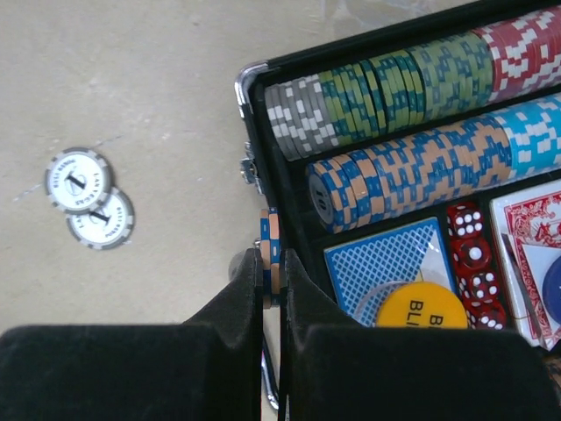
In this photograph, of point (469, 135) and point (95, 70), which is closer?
point (469, 135)

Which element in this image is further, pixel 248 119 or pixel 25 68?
pixel 25 68

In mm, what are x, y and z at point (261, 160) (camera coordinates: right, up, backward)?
(-10, 25, -194)

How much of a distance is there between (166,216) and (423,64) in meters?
0.163

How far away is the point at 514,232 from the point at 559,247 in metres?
0.026

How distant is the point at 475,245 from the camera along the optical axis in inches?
8.31

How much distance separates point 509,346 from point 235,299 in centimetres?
6.7

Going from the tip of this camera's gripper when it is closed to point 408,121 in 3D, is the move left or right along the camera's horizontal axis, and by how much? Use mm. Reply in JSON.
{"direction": "right", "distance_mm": 67}

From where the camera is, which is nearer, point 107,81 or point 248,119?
point 248,119

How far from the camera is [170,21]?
0.221 metres

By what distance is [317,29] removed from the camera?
225mm

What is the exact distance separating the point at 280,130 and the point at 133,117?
98mm

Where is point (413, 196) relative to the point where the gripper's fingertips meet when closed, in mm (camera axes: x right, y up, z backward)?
(69, 24, -40)

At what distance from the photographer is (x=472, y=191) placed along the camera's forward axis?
0.197 meters

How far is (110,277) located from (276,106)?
0.145 meters

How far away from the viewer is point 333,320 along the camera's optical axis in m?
0.079

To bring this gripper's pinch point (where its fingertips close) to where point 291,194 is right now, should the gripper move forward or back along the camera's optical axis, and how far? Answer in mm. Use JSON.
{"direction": "forward", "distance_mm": 43}

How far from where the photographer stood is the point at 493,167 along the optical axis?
189 mm

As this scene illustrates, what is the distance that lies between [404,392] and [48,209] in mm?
247

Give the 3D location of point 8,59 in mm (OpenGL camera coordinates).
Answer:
(-159, 88, -219)

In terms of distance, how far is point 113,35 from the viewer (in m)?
0.221

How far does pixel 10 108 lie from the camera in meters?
0.221

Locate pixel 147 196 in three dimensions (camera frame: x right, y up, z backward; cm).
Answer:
(-8.0, 0.8, -22.8)

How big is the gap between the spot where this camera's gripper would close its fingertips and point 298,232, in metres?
0.045

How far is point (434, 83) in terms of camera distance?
0.604 feet
